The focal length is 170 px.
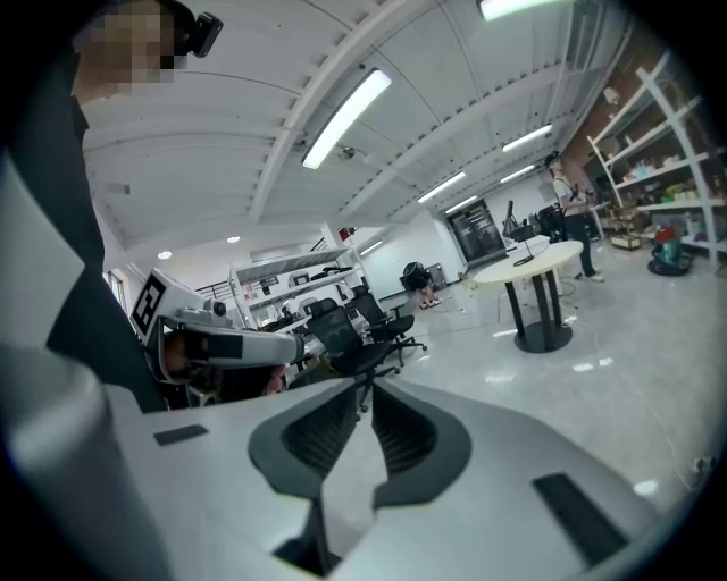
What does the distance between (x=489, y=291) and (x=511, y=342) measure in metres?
2.180

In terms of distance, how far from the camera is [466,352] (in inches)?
64.91

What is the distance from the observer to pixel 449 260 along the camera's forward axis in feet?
17.001

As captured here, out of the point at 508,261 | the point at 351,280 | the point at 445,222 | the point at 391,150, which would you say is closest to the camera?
the point at 508,261

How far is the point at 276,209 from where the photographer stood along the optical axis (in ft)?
8.230

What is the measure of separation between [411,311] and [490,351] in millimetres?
2956

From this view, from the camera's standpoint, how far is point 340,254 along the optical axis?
3.101 metres

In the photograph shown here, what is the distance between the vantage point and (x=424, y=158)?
2638mm

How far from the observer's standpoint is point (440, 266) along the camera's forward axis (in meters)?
5.381

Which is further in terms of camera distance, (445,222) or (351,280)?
(445,222)

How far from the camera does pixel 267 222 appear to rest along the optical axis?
2.443 m

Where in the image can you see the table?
(544,260)

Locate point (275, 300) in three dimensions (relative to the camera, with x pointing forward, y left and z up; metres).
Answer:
(2.167, 1.244, -0.076)

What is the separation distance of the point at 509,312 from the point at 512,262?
987 millimetres

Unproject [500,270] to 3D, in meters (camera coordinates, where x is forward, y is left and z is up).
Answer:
(1.241, -1.144, 0.206)

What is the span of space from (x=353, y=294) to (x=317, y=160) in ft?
5.562

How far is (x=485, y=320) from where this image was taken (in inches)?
82.21

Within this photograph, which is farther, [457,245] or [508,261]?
[457,245]
